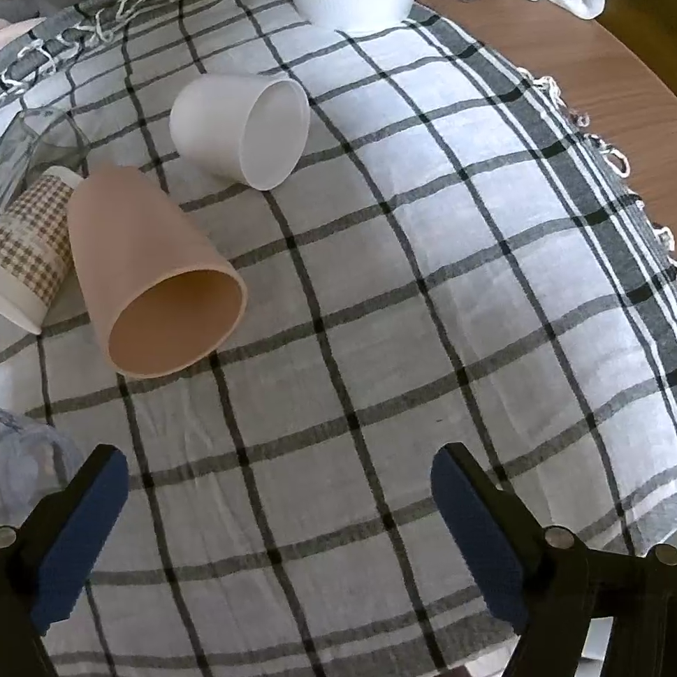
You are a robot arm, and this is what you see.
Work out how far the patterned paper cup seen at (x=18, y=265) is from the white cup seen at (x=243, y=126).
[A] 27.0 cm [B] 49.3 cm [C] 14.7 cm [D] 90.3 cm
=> C
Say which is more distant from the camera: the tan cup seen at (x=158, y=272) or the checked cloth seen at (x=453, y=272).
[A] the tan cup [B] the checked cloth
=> B
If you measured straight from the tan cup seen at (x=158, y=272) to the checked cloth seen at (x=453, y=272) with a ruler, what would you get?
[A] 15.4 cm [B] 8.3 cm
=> A
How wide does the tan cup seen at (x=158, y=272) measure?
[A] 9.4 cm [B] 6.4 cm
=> B
